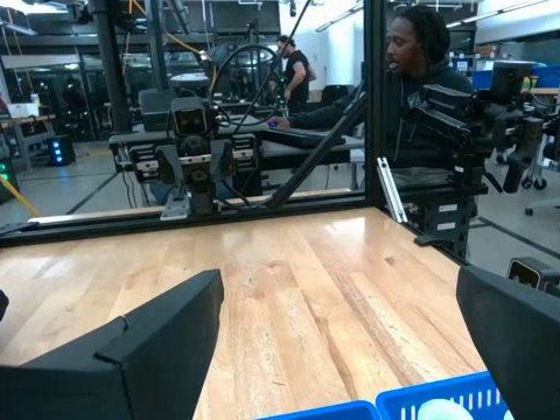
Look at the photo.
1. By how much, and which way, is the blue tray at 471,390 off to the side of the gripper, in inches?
right 4.1in
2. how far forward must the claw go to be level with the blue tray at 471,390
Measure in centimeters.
~10.8cm
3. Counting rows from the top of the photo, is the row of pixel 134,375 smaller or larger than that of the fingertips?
larger
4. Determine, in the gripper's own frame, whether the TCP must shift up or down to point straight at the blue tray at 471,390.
down
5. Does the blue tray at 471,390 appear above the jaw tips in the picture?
no
